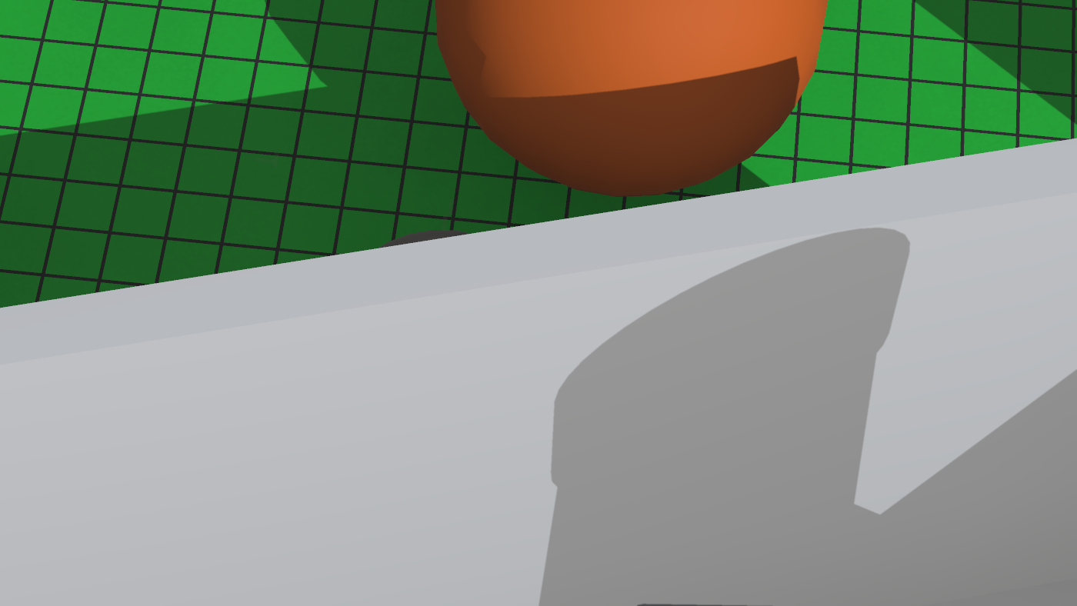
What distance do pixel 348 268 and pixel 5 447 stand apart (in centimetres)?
4.8

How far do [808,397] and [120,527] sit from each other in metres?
0.09

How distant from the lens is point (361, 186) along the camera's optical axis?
0.48 metres

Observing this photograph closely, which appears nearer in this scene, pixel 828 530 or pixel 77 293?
pixel 828 530

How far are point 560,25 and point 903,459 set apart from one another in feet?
0.30

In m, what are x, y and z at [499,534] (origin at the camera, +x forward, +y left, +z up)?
(0.384, 0.005, -0.032)

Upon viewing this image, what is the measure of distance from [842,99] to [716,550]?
0.375 feet

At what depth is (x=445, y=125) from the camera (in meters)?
0.48

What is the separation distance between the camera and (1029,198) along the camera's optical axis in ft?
1.10

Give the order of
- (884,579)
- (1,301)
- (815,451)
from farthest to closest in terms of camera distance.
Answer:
(1,301) > (884,579) > (815,451)

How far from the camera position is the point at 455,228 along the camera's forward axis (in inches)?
18.61

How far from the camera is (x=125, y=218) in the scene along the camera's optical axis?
472 mm

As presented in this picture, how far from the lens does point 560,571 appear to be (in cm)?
39.8

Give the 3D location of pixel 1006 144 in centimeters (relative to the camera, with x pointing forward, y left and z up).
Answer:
(48.4, -8.1, 2.7)

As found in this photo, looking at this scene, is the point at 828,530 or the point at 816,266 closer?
the point at 816,266

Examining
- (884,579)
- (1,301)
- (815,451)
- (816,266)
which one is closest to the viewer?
(816,266)

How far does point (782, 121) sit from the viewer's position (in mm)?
457

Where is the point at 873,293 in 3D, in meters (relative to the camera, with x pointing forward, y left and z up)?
(0.346, -0.041, 0.001)

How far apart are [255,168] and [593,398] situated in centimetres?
13.9

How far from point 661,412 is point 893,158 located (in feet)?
0.44

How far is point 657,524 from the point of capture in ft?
1.28

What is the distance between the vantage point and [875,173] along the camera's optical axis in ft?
1.10

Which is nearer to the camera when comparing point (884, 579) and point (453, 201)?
point (884, 579)
